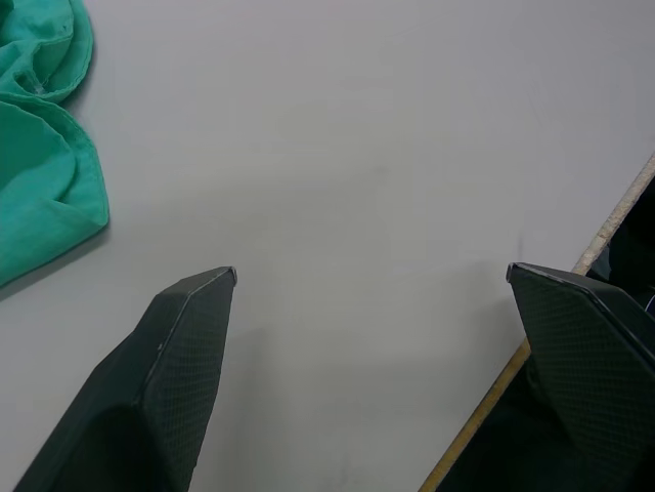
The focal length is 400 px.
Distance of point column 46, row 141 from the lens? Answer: 158 mm
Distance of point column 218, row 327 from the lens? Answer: 88 mm
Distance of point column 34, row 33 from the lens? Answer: 183 mm
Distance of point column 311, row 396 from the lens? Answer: 107 mm
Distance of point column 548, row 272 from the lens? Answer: 87 mm
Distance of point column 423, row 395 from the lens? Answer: 104 mm
